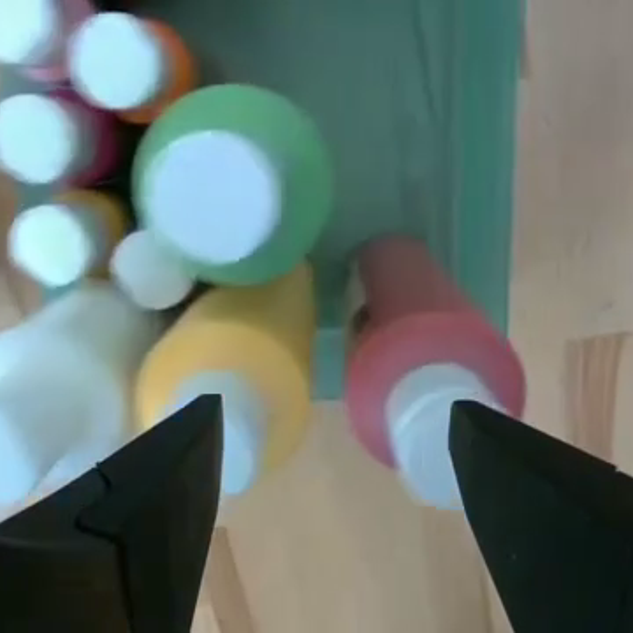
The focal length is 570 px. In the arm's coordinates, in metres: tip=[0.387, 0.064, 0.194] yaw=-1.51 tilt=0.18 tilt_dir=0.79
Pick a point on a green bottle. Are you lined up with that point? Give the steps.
Green bottle: pixel (232, 167)
Spot straight below the gripper: (345, 350)
Offset right in the picture ≈ -0.022 m
Offset up in the picture ≈ 0.047 m
Picture right, in the arm's axes = (cos(yaw), sin(yaw)) = (cos(-1.51), sin(-1.51)) = (0.061, -0.998)
Picture up, in the arm's axes = (-sin(yaw), cos(yaw)) = (0.998, 0.061)
Move = offset right * picture right + offset up * picture up = -0.022 * (0.061, -0.998) + 0.047 * (0.998, 0.061) = (0.046, 0.025) m
New position = tip + move = (0.387, 0.064) + (0.046, 0.025) = (0.433, 0.089) m
Length of the move = sqrt(0.046^2 + 0.025^2) = 0.052 m
Lined up (within 0.02 m)? 0.052 >= 0.02, so no
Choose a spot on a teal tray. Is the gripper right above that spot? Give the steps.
Teal tray: pixel (396, 69)
Spot straight below the gripper: (345, 350)
Offset right in the picture ≈ 0.018 m
Offset up in the picture ≈ 0.099 m
Picture right, in the arm's axes = (cos(yaw), sin(yaw)) = (cos(-1.51), sin(-1.51)) = (0.061, -0.998)
Picture up, in the arm's axes = (-sin(yaw), cos(yaw)) = (0.998, 0.061)
Move = offset right * picture right + offset up * picture up = 0.018 * (0.061, -0.998) + 0.099 * (0.998, 0.061) = (0.100, -0.012) m
New position = tip + move = (0.387, 0.064) + (0.100, -0.012) = (0.487, 0.052) m
Length of the move = sqrt(0.100^2 + (-0.012)^2) = 0.101 m
Lined up (within 0.02 m)? 0.101 >= 0.02, so no
